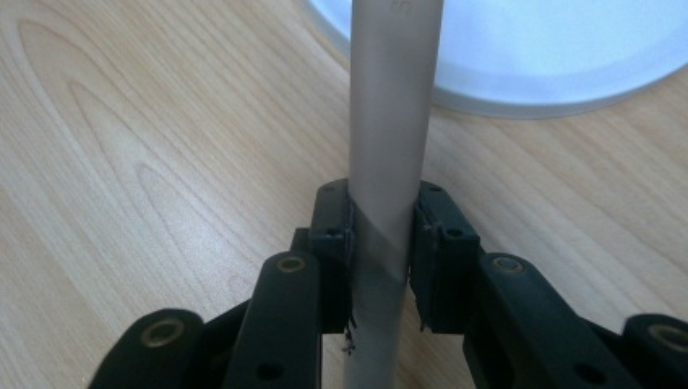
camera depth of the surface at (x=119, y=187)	13.9 centimeters.
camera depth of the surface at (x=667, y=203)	13.2 centimeters.
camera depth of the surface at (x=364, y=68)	7.0 centimeters.
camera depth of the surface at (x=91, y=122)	14.5 centimeters.
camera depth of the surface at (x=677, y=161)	13.5 centimeters.
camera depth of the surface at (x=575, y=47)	13.3 centimeters.
